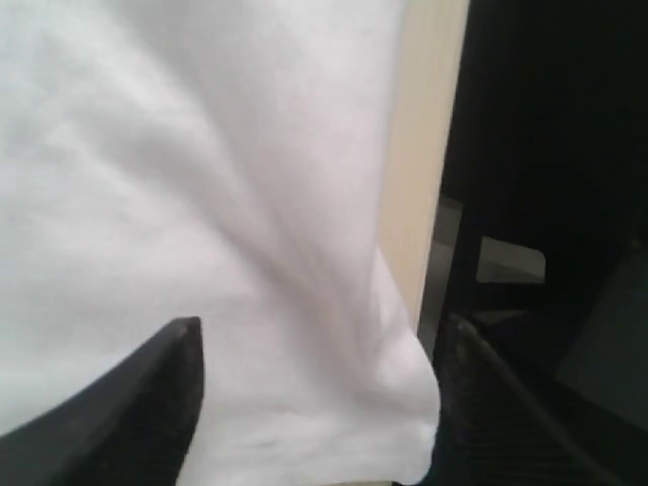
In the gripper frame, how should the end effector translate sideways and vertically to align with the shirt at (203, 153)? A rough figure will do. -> You'd move 3 cm to the left and 4 cm up.
